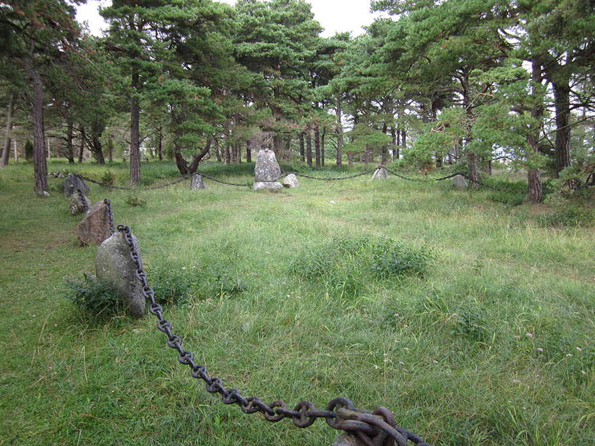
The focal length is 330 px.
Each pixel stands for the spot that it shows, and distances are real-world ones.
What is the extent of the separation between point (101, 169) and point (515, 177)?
82.5 ft

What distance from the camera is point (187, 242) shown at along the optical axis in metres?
6.27

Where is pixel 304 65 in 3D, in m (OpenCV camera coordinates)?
(0.47, -10.89, 23.06)

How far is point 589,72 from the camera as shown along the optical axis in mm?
8242

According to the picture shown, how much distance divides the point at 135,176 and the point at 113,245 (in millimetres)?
13481

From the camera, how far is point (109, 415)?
2225 mm

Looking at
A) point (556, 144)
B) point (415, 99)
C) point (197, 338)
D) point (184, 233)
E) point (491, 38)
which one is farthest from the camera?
point (415, 99)

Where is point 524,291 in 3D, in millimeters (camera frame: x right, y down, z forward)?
(2606, 789, 3826)

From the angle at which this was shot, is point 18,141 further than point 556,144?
Yes

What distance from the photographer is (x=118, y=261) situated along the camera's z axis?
350 centimetres

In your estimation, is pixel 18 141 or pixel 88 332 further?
pixel 18 141

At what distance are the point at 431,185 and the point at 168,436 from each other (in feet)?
48.2

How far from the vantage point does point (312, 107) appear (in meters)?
23.0

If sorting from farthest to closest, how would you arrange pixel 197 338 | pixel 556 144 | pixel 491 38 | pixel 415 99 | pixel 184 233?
pixel 415 99 > pixel 556 144 > pixel 491 38 > pixel 184 233 > pixel 197 338

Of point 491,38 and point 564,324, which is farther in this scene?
point 491,38

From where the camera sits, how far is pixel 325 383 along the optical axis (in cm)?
249

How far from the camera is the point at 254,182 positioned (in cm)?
1545

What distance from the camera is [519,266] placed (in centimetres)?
496

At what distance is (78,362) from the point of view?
273cm

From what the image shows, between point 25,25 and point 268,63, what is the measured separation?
1601cm

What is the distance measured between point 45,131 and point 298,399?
3198cm

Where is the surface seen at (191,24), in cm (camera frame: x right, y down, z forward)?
(-452, -848, 1420)

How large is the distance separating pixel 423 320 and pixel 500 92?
7775mm
